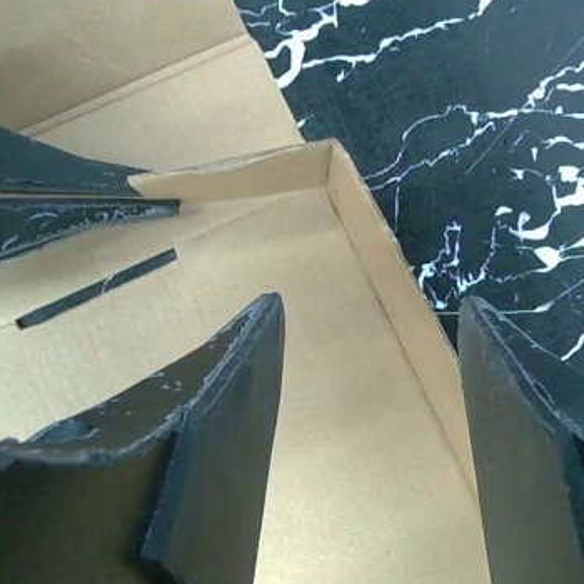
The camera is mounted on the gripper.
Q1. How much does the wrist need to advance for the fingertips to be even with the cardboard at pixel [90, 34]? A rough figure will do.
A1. About 12 centimeters.

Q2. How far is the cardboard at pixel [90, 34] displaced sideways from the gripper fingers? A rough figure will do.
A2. I'd say 10 centimeters left.

